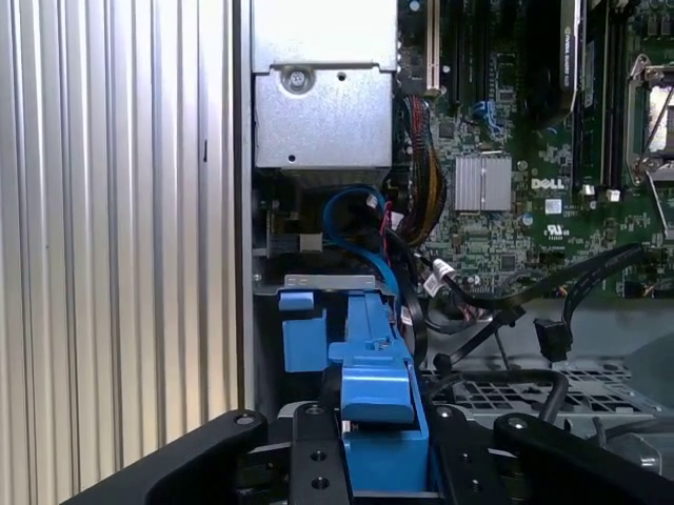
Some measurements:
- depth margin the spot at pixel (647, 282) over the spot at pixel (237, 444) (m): 0.23
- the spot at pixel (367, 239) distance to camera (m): 0.27
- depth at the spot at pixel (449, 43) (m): 0.32
